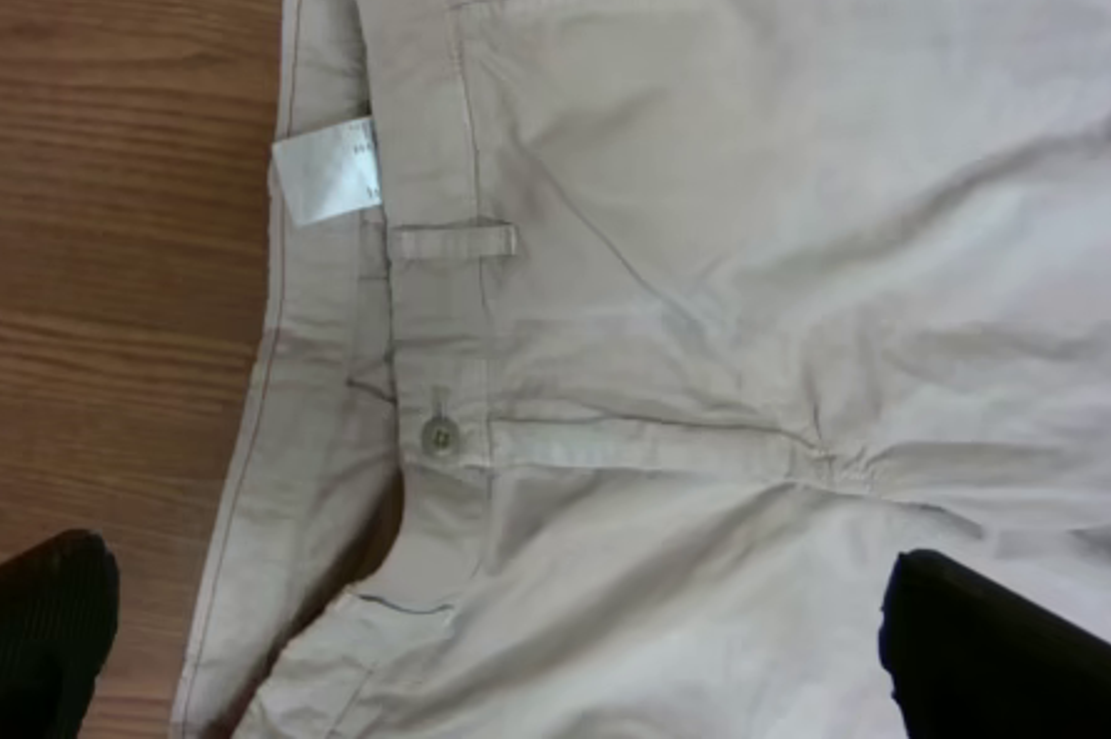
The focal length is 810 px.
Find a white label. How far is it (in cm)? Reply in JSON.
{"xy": [328, 163], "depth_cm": 35.0}
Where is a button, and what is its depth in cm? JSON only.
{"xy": [438, 435], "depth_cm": 36.8}
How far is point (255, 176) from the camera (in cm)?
35.0
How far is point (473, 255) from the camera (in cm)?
35.8
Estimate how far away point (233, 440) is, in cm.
36.5
